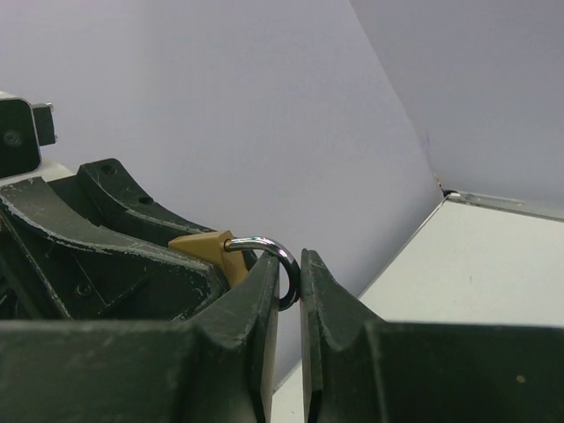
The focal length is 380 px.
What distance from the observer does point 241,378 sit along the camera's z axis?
54 mm

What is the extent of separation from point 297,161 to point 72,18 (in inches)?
17.61

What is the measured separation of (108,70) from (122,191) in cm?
50.1

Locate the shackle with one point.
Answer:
(264,245)

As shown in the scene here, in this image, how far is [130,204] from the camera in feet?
0.609

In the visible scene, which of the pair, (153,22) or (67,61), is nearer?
(67,61)

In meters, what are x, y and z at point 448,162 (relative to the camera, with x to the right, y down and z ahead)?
(0.396, -0.116, 0.893)

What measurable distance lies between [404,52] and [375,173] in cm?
27.1

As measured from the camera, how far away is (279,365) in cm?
83.0

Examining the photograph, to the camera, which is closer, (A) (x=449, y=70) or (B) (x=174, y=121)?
(B) (x=174, y=121)

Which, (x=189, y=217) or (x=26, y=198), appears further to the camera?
(x=189, y=217)

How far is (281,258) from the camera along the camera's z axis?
0.444 ft

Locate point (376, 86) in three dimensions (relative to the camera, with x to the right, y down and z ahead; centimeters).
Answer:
(21.6, -28.3, 86.1)

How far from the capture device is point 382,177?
0.914 meters

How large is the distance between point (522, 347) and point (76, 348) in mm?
38

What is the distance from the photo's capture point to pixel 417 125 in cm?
88.7

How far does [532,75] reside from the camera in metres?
0.596

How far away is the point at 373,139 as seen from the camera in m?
0.881
